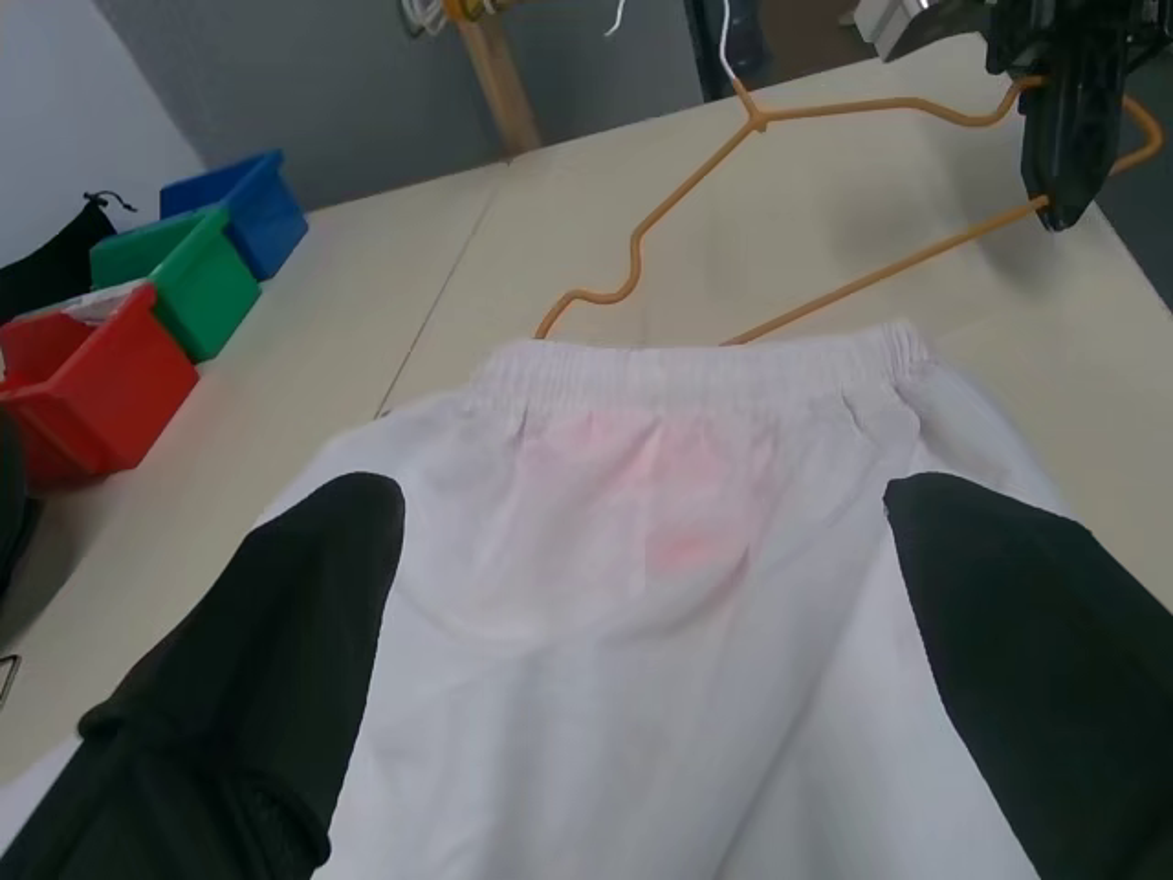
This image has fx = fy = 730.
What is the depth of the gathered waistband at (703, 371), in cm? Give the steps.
Real span: about 21.2 cm
Edges: (471, 383), (931, 361)
Span in the image = sqrt((931 - 471)^2 + (383 - 361)^2) = 461 px
Distance = focal length * real span / span in the image = 730 * 21.2 / 461 = 33.6 cm
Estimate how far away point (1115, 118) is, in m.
0.28
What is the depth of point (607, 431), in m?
0.32
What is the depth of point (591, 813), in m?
0.21
